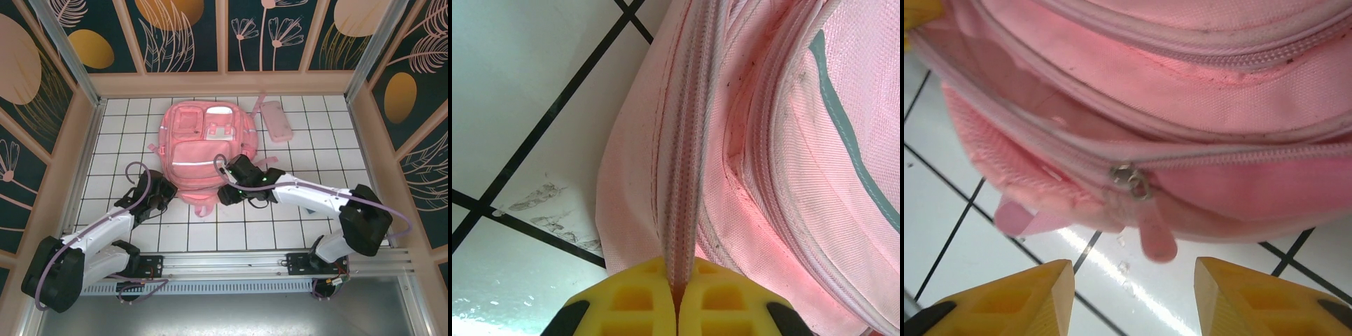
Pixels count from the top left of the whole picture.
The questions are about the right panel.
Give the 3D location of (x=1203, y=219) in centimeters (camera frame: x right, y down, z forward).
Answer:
(2.9, 1.8, 10.5)

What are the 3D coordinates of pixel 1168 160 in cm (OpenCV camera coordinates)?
(1.4, -0.4, 9.6)

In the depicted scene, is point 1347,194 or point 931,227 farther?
point 931,227

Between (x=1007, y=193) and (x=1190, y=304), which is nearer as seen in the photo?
(x=1007, y=193)

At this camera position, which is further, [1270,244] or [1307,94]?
[1270,244]

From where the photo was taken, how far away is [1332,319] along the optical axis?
56mm

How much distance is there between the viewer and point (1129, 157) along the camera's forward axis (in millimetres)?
98

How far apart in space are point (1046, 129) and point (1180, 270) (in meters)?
0.116

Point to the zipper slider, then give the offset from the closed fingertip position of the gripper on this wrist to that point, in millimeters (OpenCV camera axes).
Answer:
(1129, 175), offset (-1, -33, 5)

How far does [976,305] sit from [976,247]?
0.170 meters

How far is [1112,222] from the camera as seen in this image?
0.119m

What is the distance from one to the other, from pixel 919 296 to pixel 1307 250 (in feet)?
0.937

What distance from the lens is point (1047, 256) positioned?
19.3cm

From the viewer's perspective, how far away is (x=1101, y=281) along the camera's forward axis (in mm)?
182

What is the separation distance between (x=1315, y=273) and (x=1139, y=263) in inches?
3.88

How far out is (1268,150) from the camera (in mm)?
92

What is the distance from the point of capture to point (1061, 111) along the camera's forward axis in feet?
0.399

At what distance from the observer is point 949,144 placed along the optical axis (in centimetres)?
22.2
